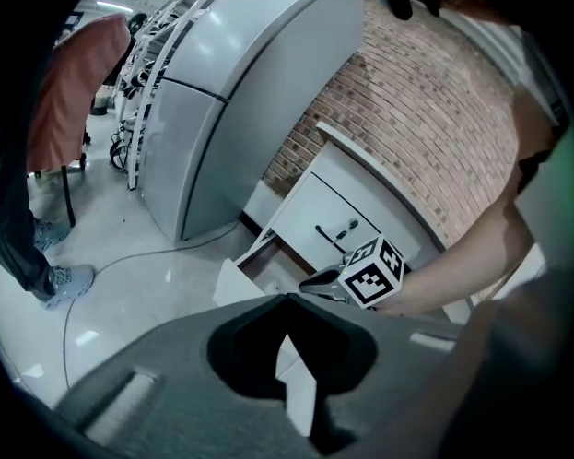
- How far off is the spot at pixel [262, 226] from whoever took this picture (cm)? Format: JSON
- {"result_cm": 103.7}
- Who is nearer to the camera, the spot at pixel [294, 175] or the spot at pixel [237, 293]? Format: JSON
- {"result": "spot at pixel [237, 293]"}
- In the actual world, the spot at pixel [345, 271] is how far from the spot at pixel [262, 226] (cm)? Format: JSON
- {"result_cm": 89.0}
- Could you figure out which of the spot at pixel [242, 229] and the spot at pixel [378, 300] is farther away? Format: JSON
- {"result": "spot at pixel [242, 229]"}
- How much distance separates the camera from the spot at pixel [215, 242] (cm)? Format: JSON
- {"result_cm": 80.4}
